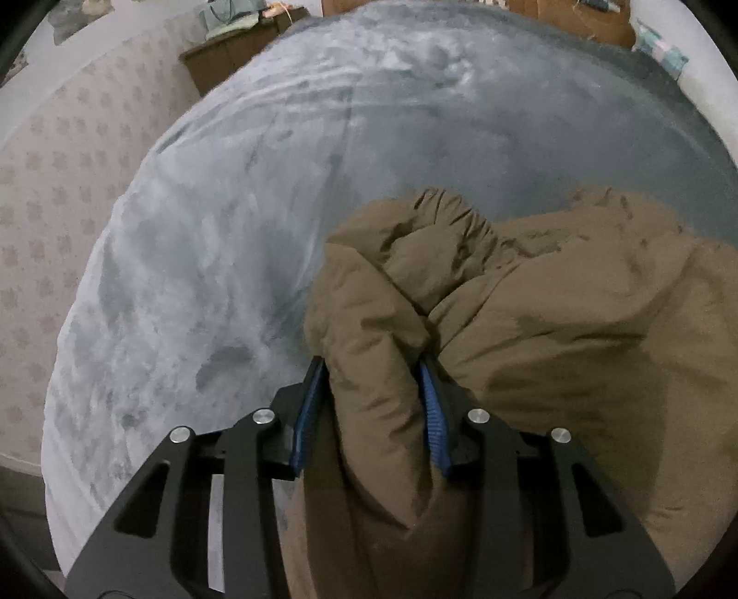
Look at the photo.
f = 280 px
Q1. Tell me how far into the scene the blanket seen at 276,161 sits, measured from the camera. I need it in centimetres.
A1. 23.7 centimetres

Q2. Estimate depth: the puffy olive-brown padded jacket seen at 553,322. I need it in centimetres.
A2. 11.9 centimetres

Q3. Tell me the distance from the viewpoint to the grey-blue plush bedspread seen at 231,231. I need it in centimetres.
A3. 20.5 centimetres

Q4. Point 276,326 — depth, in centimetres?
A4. 16.6 centimetres

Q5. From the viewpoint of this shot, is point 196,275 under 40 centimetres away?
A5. Yes

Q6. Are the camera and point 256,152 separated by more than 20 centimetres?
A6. Yes

